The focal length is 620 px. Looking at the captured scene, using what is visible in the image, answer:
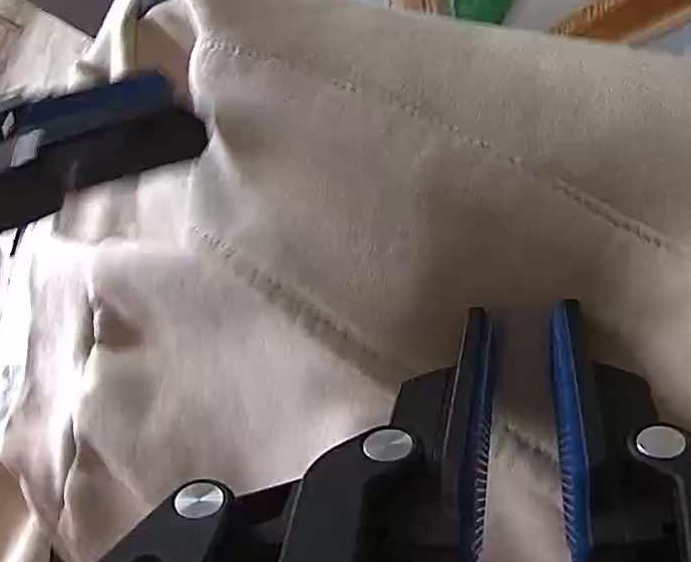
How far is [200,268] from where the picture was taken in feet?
0.625

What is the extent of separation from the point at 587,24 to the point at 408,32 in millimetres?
57

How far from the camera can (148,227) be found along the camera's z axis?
0.236 m

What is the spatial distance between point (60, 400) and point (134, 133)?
0.141 m

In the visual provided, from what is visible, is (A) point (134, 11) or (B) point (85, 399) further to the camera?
(A) point (134, 11)

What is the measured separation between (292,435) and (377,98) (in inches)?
3.60

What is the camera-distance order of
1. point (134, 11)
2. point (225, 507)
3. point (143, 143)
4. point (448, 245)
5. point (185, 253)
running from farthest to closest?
point (134, 11), point (185, 253), point (143, 143), point (448, 245), point (225, 507)

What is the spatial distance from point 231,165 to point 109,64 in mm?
165

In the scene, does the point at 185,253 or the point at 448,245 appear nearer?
the point at 448,245

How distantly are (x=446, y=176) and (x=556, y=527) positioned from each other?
7.6 cm

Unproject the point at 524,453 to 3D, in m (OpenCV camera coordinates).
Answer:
(0.035, 0.037, 0.122)

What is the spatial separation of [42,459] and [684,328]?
0.816 feet

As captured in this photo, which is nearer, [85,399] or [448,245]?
[448,245]

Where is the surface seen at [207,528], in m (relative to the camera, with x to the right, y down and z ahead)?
(-0.019, 0.031, 0.072)

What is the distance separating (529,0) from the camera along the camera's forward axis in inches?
6.43

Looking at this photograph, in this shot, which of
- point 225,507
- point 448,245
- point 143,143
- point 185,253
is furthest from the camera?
point 185,253

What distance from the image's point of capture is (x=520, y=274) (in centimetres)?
11.6

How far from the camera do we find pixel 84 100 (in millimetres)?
184

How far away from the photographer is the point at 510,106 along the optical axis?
0.382 feet

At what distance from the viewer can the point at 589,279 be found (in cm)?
11.0

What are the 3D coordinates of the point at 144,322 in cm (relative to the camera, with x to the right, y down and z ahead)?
(-7.1, 1.6, 20.9)

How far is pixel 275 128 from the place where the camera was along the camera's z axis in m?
0.145

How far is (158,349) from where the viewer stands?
0.207 meters
